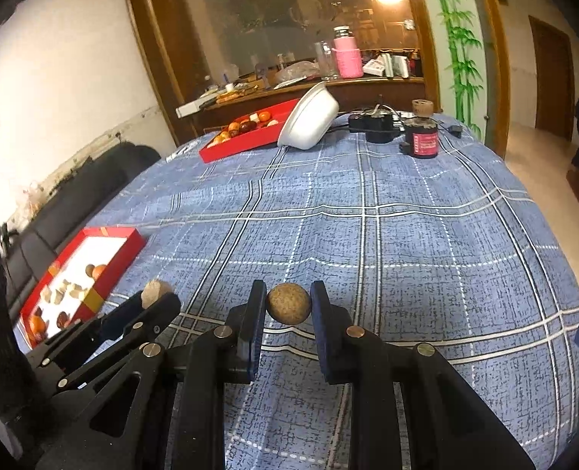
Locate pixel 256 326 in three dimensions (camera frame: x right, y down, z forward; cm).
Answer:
(-1.2, 3.4, 8.2)

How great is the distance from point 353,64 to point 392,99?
16.3cm

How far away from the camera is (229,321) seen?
85 mm

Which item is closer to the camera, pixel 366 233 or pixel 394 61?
pixel 366 233

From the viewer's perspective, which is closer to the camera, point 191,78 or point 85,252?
point 85,252

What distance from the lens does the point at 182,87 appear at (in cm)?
101.1

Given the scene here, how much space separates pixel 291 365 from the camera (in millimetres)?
141

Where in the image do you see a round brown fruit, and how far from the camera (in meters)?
[288, 304], 0.102 meters

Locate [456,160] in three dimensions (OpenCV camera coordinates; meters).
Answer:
(0.237, -0.106, 0.258)

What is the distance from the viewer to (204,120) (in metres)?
1.042

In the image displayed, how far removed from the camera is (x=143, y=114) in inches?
49.66

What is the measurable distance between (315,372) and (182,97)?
4.538 ft

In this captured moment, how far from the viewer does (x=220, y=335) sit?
0.245 ft

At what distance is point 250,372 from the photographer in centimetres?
6.5

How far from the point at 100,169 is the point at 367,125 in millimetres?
1380

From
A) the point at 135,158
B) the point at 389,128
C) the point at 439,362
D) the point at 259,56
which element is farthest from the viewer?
the point at 135,158

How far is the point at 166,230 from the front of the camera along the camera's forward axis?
31.9cm

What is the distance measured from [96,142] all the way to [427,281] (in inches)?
67.79
